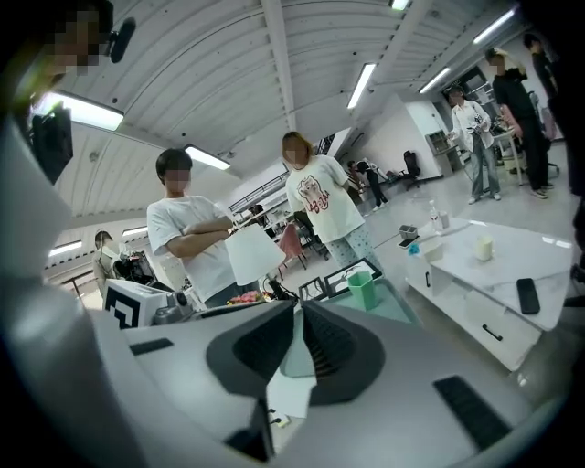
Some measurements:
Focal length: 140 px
Measure how far the surface at x=226, y=121 and the cup at x=363, y=290 are from each other. (Unit: m) Number only. Don't guess: give "not visible" if it isn't shown.
=> 2.71
Of the surface at x=209, y=172 and the surface at x=407, y=277, which sits deeper in the scene?
=> surface at x=209, y=172
Relative to the camera, is the surface at x=297, y=357 nearer than the surface at x=342, y=123?
=> Yes.
